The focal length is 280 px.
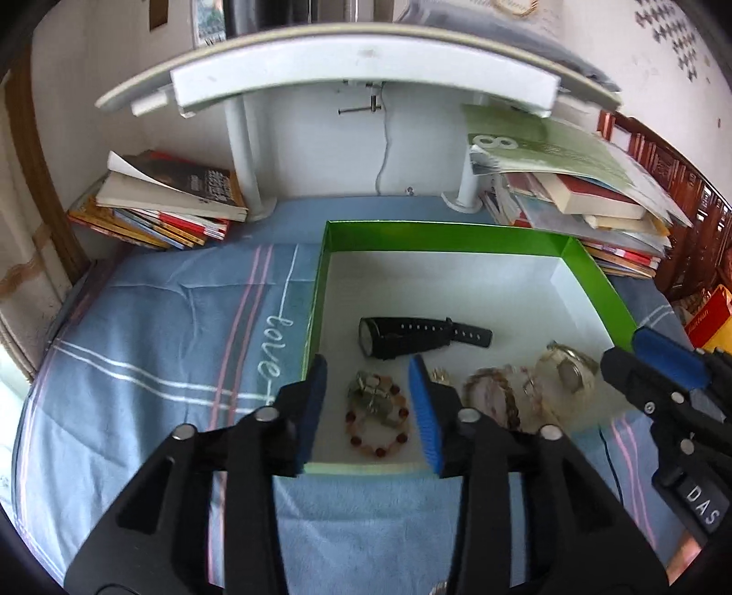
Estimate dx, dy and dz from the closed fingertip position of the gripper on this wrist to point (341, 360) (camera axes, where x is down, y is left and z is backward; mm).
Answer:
(22, 20, -91)

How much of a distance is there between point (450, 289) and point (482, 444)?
225 mm

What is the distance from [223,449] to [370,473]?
0.239ft

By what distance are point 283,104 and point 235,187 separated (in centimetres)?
15.2

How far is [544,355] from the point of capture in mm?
200

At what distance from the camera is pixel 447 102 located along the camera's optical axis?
1.182ft

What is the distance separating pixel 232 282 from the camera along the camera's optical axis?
29.7cm

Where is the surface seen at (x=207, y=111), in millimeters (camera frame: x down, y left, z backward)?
(-289, 257, -333)

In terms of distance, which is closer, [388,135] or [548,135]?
[548,135]

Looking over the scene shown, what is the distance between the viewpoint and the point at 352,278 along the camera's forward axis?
27.3cm

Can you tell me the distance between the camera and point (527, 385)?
0.197 m

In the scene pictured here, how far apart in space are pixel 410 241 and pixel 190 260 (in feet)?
0.914

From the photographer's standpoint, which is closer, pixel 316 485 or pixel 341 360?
pixel 316 485

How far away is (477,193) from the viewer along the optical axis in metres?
0.413

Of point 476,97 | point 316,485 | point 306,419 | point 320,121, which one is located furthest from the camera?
point 320,121

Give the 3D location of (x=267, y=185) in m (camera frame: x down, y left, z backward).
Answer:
(-0.184, 0.172, -0.450)

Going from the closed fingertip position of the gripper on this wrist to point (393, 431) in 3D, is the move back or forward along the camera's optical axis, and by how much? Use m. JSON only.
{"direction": "forward", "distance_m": 0.056}

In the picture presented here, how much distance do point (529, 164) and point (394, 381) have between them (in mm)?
214

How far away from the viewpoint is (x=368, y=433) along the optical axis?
185 mm

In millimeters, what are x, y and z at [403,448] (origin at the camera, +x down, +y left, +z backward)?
(113, -27, -178)

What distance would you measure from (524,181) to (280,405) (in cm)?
33.5

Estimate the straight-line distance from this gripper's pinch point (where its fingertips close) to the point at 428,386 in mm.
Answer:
43

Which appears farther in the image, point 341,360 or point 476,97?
point 476,97

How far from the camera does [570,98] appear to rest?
141 mm

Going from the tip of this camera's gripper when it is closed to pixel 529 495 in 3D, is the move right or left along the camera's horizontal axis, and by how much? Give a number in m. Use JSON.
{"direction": "right", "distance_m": 0.044}

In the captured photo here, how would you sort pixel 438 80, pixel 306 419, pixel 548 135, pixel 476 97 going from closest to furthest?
pixel 306 419 < pixel 438 80 < pixel 548 135 < pixel 476 97

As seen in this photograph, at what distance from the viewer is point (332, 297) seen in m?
0.259
